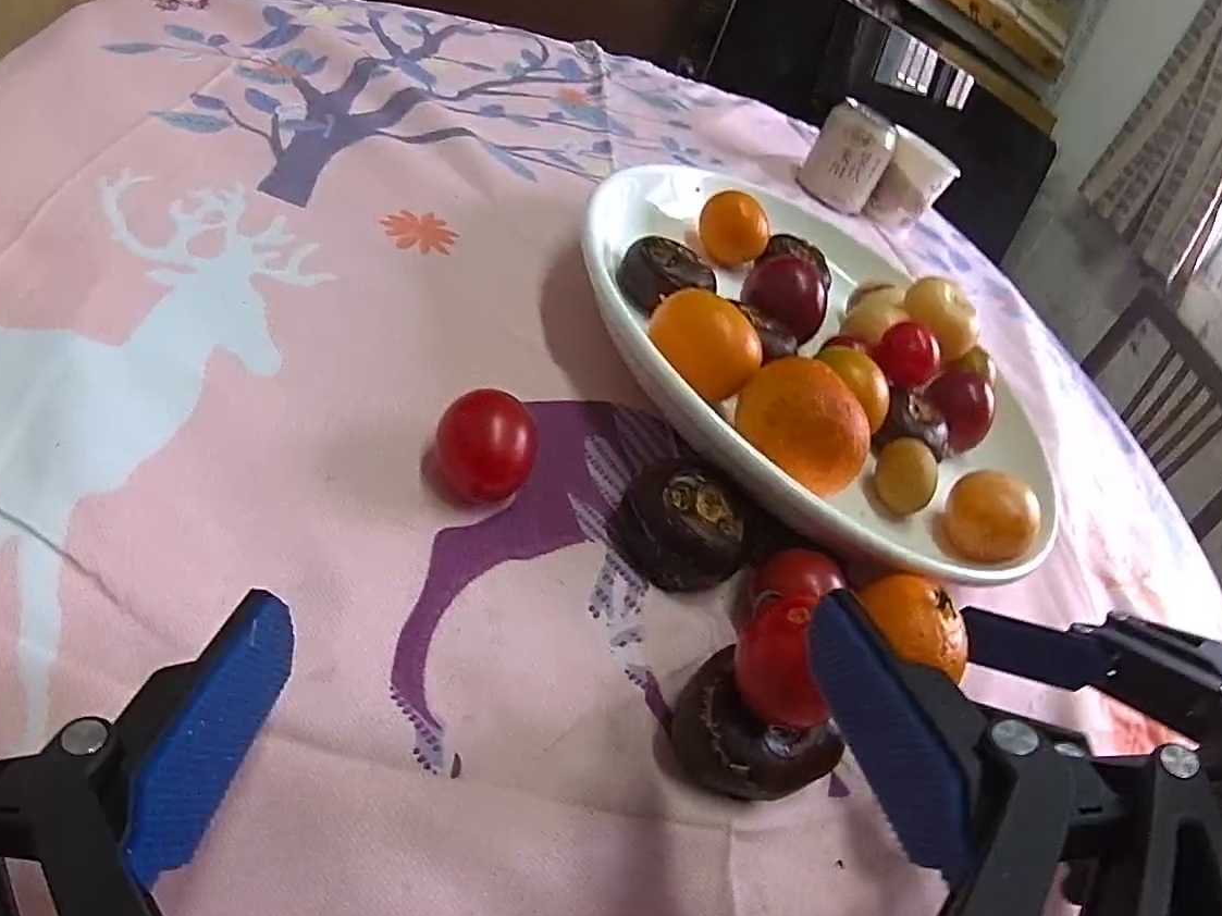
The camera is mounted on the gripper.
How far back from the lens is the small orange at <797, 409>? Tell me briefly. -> Estimated at 7.6 inches.
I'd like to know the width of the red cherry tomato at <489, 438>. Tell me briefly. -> Approximately 1.1 inches.
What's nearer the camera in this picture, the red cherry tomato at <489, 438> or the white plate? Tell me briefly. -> Going with the red cherry tomato.
